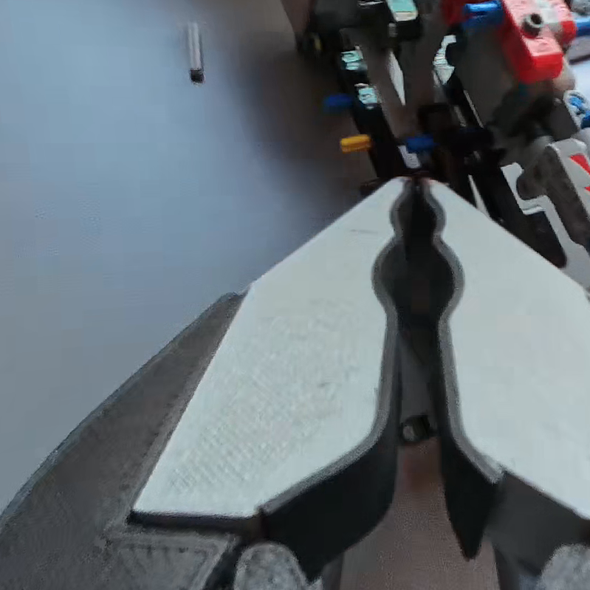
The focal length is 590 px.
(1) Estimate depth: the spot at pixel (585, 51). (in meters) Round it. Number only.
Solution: 0.23
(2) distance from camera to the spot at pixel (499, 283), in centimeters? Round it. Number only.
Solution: 9
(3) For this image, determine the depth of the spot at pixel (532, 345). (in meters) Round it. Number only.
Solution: 0.08
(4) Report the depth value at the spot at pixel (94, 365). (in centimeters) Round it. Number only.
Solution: 18
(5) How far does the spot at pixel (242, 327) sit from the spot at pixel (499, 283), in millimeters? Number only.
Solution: 42
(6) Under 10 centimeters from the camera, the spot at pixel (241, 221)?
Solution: no
